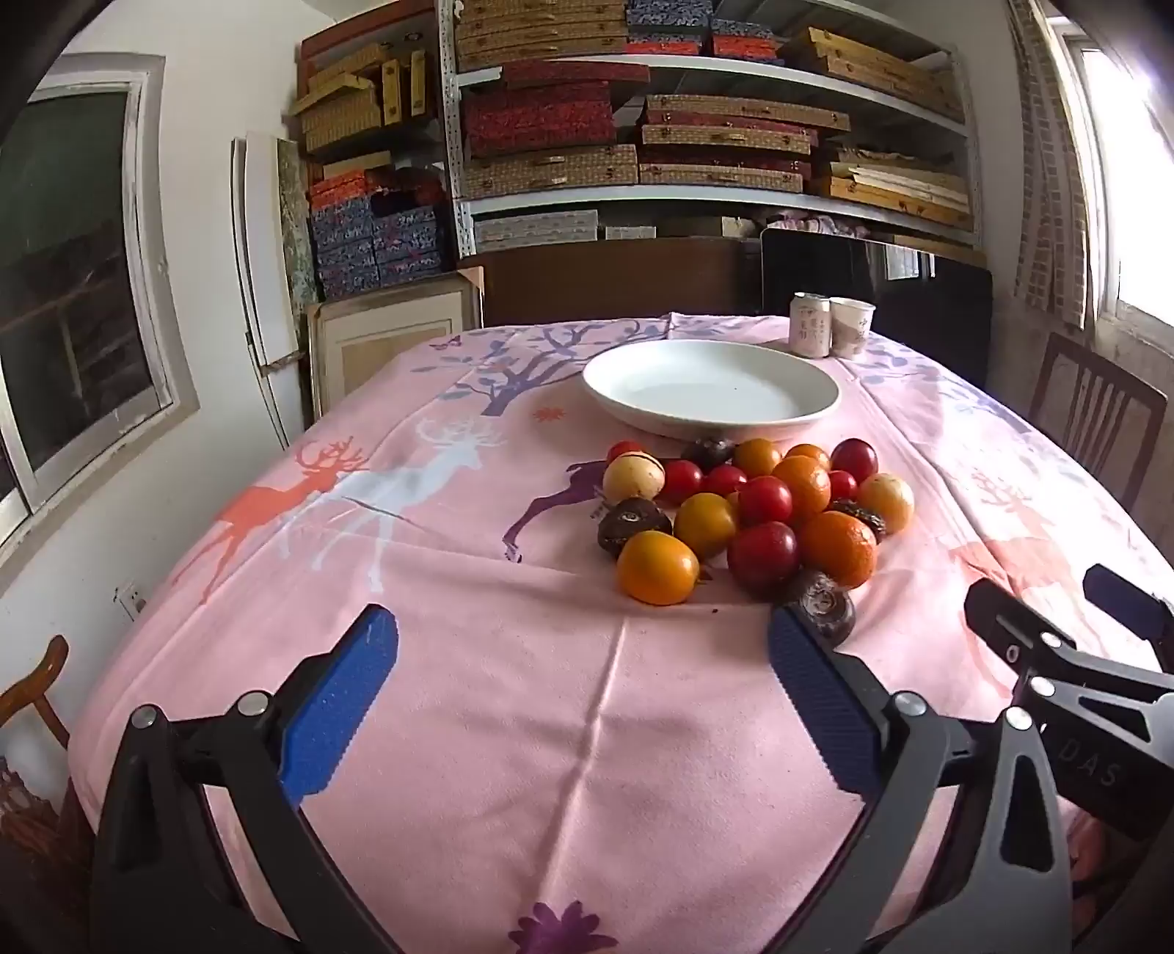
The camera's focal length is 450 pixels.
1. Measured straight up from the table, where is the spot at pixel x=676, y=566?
It's 2.1 centimetres up.
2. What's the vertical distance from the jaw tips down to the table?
The tips are 7.0 centimetres up.
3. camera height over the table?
The camera is at 16.6 centimetres.
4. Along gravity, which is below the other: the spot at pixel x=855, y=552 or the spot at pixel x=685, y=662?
It's the spot at pixel x=685, y=662.
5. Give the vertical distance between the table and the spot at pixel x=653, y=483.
Its height is 2.1 centimetres.
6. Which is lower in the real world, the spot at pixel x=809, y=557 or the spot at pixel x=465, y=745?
It's the spot at pixel x=465, y=745.
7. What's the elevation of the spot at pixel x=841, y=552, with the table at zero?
Its height is 2.7 centimetres.
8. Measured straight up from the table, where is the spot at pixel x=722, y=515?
It's 2.5 centimetres up.
